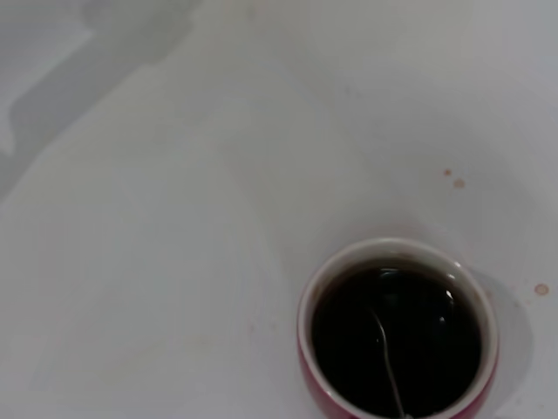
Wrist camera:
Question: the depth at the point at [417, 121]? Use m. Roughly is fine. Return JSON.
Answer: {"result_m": 0.35}

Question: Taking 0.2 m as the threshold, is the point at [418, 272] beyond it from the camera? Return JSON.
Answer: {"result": true}

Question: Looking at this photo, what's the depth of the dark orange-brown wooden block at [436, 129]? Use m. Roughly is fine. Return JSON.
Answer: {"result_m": null}

